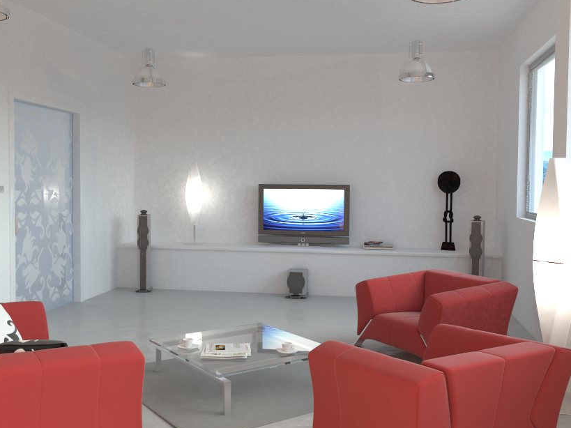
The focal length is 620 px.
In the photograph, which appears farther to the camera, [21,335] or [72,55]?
[72,55]

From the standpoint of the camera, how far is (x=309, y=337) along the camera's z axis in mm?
6373

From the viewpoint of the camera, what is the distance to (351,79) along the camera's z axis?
917cm

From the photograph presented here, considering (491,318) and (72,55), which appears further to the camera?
(72,55)

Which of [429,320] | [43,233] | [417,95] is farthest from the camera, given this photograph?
[417,95]

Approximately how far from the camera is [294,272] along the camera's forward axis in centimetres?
848

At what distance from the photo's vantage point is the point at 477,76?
8876 millimetres

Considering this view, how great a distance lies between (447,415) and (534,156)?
4958mm

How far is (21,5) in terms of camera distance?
672 cm

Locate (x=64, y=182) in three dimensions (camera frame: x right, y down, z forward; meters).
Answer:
(-2.82, -0.40, 7.86)

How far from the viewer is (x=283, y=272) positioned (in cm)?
887

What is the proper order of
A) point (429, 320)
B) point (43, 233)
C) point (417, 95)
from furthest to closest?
point (417, 95) > point (43, 233) > point (429, 320)

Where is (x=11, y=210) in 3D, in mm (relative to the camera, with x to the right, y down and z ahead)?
(-2925, -34, 6578)

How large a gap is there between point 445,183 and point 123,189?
478 centimetres

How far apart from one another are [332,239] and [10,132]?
4596 mm

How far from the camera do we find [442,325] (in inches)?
158

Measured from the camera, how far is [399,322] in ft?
17.8

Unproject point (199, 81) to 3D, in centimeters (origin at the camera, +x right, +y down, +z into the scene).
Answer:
(-134, -206, 955)

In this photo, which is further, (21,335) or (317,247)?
(317,247)

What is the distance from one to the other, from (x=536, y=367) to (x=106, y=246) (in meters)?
6.87

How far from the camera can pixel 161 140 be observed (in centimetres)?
970

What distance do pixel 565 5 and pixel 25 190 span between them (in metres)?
5.75

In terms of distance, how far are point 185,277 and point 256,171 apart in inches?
75.7
